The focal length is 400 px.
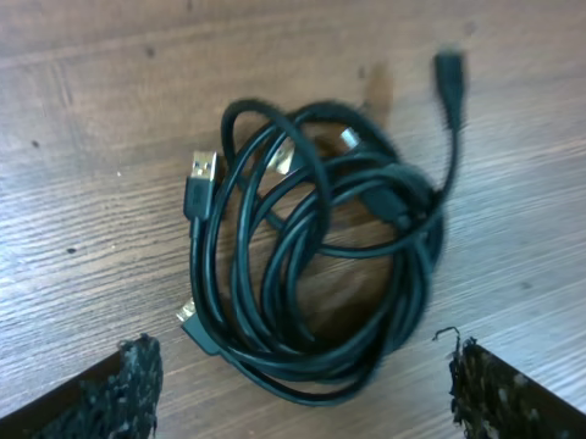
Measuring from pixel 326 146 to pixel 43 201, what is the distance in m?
0.13

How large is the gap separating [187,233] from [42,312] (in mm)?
69

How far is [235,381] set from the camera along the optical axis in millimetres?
198

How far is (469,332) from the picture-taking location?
23.4 centimetres

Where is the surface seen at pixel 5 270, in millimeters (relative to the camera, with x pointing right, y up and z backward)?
(-121, -21, -173)

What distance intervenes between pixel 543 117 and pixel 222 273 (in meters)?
0.23

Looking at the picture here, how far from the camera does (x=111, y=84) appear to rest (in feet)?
0.60

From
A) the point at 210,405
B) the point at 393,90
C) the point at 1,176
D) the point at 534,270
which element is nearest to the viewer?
the point at 1,176

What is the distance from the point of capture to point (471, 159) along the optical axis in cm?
23.3

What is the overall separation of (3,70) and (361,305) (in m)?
0.20

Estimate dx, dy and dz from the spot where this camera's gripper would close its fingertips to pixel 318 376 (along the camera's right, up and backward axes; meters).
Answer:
(0.008, -0.041, -0.094)

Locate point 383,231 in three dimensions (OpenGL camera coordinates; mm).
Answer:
(51, -6, -218)

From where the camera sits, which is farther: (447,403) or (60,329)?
(447,403)

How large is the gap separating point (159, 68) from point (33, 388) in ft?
0.50

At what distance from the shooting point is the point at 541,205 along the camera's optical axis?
0.25 meters

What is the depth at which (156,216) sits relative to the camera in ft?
0.62

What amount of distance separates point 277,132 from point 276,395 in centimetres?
12.2

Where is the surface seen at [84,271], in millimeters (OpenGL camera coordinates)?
(-92, -23, -181)

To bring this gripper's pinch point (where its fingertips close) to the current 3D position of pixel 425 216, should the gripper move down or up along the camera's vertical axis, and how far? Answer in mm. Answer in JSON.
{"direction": "up", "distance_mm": 35}

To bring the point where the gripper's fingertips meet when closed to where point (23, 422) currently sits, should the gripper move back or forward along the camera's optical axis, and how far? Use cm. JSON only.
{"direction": "back", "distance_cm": 3.6}

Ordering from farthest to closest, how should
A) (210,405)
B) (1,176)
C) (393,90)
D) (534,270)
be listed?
1. (534,270)
2. (393,90)
3. (210,405)
4. (1,176)

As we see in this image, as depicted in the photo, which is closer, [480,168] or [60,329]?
[60,329]

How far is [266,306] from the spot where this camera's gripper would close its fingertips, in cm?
8.6

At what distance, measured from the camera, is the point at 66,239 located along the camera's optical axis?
0.18 m

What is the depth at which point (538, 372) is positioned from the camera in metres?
0.25

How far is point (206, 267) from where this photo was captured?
0.17 m

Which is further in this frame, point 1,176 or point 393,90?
point 393,90
